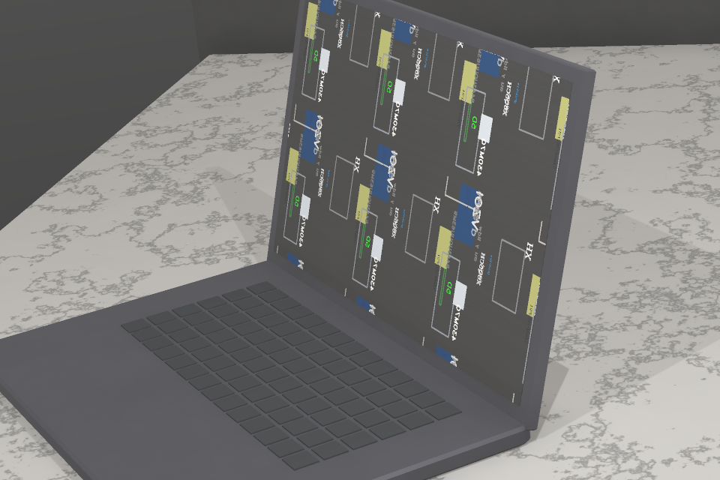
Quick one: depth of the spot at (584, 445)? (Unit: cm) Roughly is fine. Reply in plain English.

From the viewpoint of this photo, the spot at (584, 445) is 110 cm away.

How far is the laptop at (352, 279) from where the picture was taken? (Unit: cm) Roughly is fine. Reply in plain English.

In camera coordinates, the laptop at (352, 279) has a depth of 128 cm.

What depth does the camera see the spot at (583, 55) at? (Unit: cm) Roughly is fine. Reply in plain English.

The spot at (583, 55) appears at a camera distance of 183 cm.

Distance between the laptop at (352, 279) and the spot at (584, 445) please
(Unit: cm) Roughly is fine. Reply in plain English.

distance from the laptop at (352, 279) to the spot at (584, 445) is roughly 24 cm

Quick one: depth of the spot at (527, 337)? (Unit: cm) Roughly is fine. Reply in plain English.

From the lens, the spot at (527, 337) is about 110 cm away.

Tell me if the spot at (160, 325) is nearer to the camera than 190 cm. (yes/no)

yes

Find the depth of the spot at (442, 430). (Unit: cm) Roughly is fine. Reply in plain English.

The camera sees the spot at (442, 430) at a depth of 111 cm.

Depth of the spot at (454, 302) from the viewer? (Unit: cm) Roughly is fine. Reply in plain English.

The image puts the spot at (454, 302) at a depth of 117 cm.

